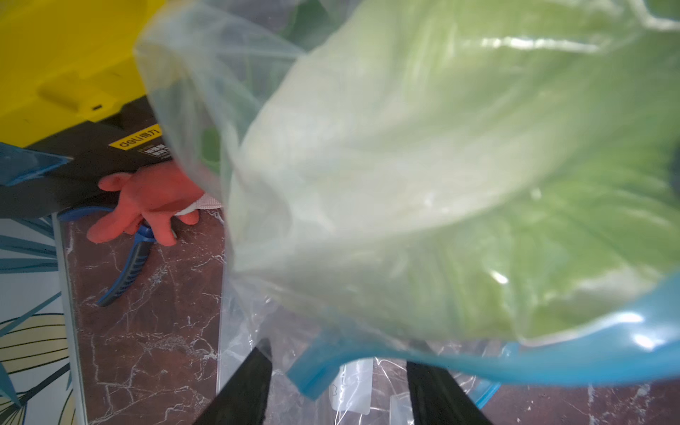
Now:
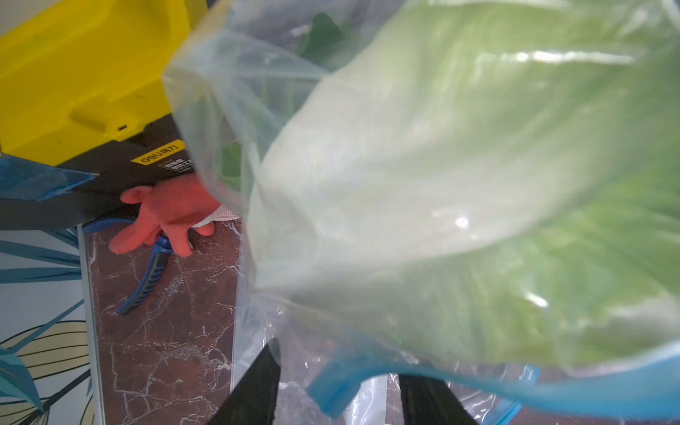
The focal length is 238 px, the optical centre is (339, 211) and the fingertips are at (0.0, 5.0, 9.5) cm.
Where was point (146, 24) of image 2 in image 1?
out of view
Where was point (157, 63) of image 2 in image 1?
[133, 39]
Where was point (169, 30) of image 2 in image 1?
[146, 5]
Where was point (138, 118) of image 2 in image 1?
[114, 97]
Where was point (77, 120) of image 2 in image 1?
[47, 97]
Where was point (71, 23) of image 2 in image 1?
out of view
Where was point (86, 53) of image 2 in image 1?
[55, 24]
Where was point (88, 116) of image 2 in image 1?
[58, 93]
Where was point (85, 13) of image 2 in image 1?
out of view
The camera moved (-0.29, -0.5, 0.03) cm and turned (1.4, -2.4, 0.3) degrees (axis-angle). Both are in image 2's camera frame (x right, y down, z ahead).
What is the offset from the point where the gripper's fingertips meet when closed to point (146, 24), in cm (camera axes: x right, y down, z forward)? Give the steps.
Match in image 1: out of view, so can't triangulate
Depth: about 12.3 cm
Right of the camera: about -10.0 cm
Down from the camera: about -9.1 cm
Offset = (right, down, depth) - fingertips = (-10.0, -9.1, 12.3) - (0.0, 5.0, 9.5) = (-10.0, -14.1, 2.8) cm
Between the fingers? no
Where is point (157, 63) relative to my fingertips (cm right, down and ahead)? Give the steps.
Match in image 1: (133, 39)
Lens distortion: small
Without the rotation = (133, 39) rotated by (-1.4, 2.4, -0.3) degrees = (152, 54)
Parallax in y = 54 - 63 = -9 px, too small to triangulate
Depth: about 13.2 cm
Right of the camera: about -10.1 cm
Down from the camera: about -7.7 cm
Offset = (right, down, depth) - fingertips = (-10.1, -7.7, 13.2) - (0.0, 5.0, 9.5) = (-10.1, -12.7, 3.7) cm
Between the fingers? no
